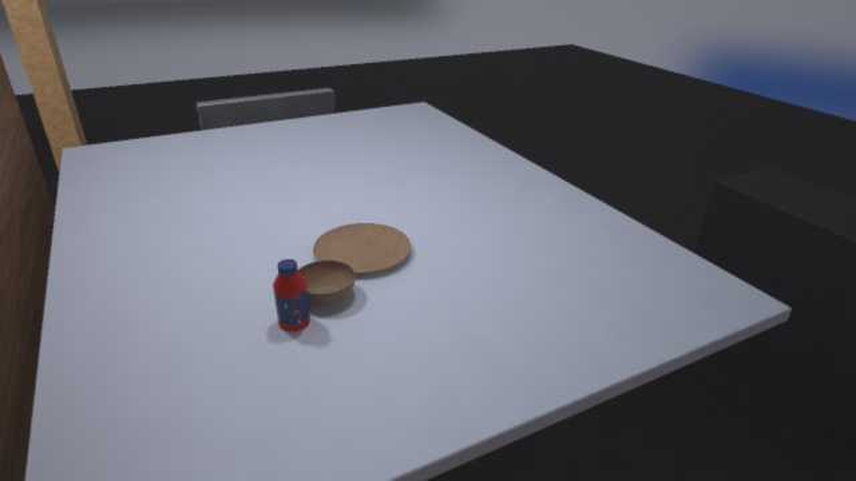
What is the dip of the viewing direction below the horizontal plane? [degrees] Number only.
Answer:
30
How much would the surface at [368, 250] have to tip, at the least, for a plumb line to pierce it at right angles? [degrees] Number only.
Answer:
0
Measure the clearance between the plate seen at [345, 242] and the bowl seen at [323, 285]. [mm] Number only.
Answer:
14
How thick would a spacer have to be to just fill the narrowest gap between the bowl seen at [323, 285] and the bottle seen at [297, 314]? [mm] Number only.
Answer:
7
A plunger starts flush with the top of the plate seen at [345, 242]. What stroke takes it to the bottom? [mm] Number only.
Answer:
12
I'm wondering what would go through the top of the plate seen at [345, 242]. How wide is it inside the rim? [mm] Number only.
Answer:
193
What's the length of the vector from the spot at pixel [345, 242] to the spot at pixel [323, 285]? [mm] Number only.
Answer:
159
